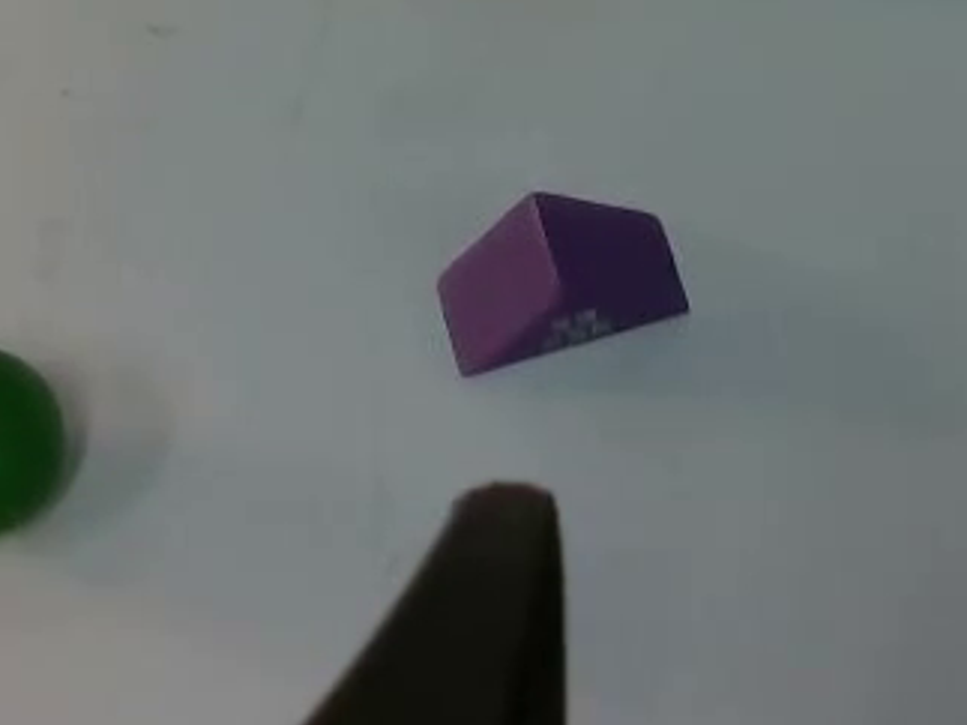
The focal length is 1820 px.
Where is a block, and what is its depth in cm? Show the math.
Position in the image: (567, 271)
Endpoints: (440, 303), (667, 237)
Size in the image = sqrt((667 - 440)^2 + (303 - 237)^2) = 236 px
Real size ≈ 5.9 cm
Depth = focal length * real size / size in the image = 1820 * 5.9 / 236 = 45.5 cm
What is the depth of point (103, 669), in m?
0.412
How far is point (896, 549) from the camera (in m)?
0.417
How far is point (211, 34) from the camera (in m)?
0.506
